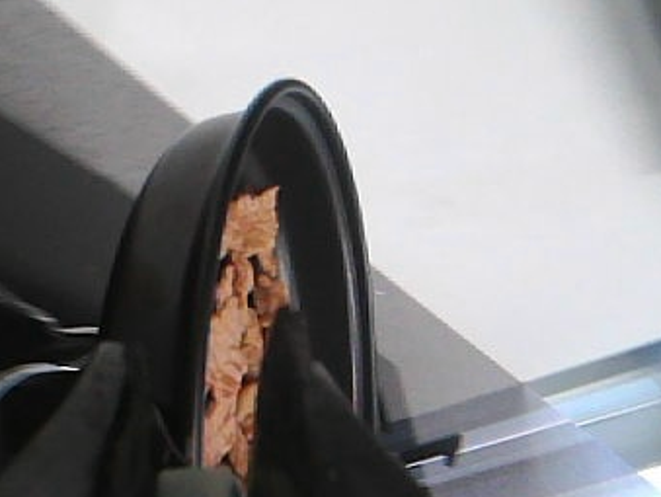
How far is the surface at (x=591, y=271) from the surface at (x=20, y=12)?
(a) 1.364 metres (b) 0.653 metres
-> b
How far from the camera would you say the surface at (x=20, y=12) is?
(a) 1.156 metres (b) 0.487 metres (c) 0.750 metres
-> b
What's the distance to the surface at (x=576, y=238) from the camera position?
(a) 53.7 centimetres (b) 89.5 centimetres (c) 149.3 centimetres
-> b
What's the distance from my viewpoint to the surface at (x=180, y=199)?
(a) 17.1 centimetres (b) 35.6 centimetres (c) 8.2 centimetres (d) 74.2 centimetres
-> a
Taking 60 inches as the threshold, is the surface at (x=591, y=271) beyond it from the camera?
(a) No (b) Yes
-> a
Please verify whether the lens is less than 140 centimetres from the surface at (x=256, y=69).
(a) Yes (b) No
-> a
